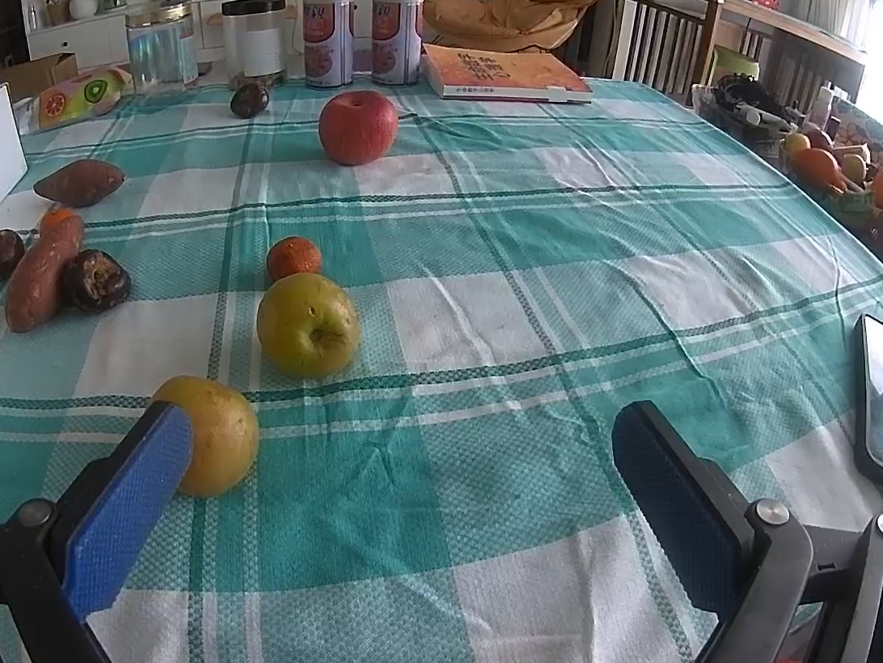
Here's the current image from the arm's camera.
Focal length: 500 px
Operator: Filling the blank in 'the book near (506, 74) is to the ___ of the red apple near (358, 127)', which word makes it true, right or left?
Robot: Right.
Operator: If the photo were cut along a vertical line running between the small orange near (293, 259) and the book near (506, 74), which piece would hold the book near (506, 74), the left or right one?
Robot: Right.
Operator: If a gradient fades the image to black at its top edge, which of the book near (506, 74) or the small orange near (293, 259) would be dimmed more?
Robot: The book.
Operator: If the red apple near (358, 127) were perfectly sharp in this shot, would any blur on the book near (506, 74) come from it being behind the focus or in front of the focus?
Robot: Behind the focus.
